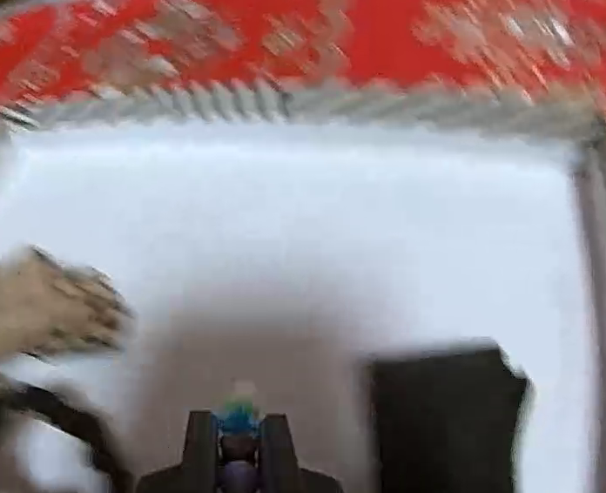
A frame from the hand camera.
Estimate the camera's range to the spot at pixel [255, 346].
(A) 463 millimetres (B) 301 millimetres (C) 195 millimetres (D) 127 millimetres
C
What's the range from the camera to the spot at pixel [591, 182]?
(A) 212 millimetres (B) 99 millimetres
A
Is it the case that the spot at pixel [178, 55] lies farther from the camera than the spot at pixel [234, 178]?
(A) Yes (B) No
A
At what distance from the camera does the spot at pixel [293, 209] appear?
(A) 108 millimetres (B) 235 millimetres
B
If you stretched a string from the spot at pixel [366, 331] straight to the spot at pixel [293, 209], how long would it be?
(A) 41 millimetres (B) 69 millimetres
B
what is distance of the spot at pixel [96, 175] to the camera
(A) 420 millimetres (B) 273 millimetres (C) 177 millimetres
B
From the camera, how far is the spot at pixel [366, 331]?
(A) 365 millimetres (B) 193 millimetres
B
